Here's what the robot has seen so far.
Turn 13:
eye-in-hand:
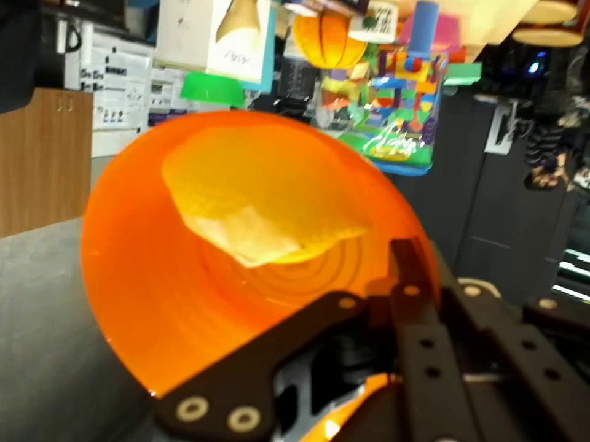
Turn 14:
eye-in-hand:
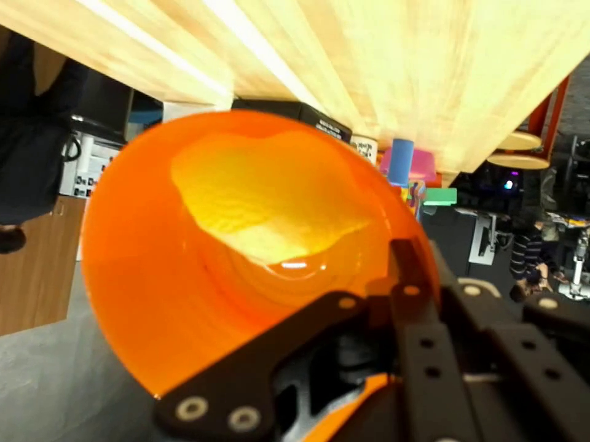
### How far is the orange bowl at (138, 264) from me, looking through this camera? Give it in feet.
0.6 feet

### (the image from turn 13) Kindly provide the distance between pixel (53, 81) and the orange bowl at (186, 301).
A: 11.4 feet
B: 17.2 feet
A

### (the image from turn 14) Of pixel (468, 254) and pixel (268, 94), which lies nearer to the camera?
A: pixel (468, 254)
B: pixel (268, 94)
B

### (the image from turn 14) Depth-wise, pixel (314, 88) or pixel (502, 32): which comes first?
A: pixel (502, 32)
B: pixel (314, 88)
A

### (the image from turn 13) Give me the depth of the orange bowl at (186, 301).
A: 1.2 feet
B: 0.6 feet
B

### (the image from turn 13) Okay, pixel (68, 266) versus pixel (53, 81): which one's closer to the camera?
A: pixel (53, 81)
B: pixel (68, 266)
A

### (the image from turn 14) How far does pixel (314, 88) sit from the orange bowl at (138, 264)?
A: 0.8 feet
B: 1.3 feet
B

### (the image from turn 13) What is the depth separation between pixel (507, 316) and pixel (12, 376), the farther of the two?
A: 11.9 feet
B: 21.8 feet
A

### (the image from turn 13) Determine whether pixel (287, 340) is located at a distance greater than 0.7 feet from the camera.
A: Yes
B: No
B

